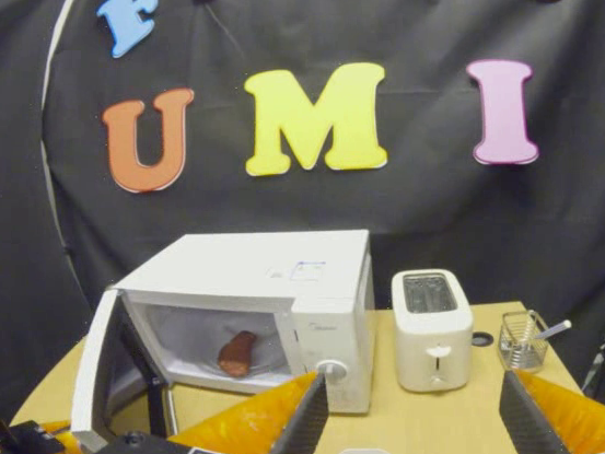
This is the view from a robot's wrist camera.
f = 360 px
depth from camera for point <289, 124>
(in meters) 0.862 meters.
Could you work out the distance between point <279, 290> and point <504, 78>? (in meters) About 0.759 meters apart.
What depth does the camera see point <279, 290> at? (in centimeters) Maybe 48.1 centimeters.
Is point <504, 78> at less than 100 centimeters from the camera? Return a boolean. true
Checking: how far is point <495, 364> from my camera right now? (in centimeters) Point <495, 364> sits about 54.2 centimeters away.
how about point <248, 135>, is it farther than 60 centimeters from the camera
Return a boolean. true
